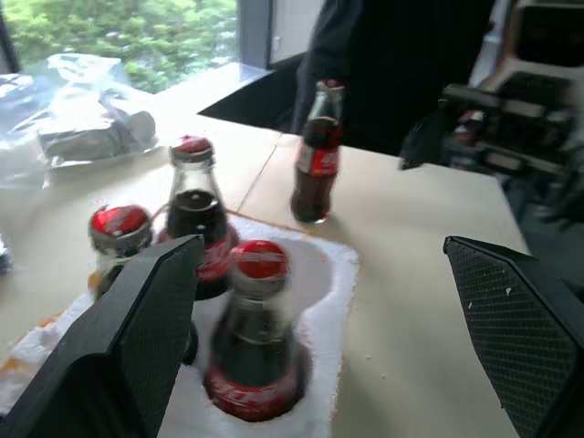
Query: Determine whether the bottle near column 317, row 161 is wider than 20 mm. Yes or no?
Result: Yes
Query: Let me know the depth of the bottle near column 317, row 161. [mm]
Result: The camera sees the bottle near column 317, row 161 at a depth of 421 mm.
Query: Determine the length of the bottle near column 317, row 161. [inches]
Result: A ruler laid along the bottle near column 317, row 161 would read about 6.8 in.
